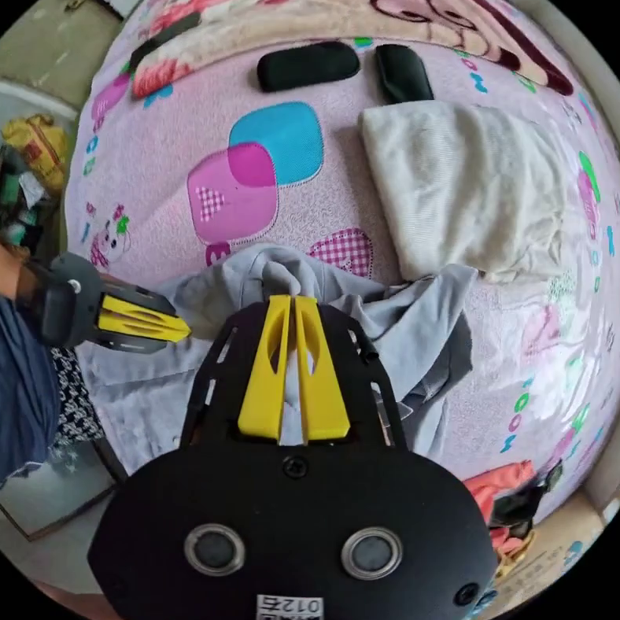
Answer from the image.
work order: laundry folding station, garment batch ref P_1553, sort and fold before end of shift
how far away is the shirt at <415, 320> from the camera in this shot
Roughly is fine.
213 millimeters

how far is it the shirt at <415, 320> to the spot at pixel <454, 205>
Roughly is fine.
157 millimeters

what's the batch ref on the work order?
P_1553

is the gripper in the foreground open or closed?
pretty much closed

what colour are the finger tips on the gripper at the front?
they're bright yellow.

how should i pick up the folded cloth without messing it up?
support it from underneath and keep it flat

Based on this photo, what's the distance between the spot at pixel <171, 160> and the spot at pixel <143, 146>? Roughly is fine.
93 millimeters

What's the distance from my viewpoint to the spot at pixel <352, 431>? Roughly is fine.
63 millimeters

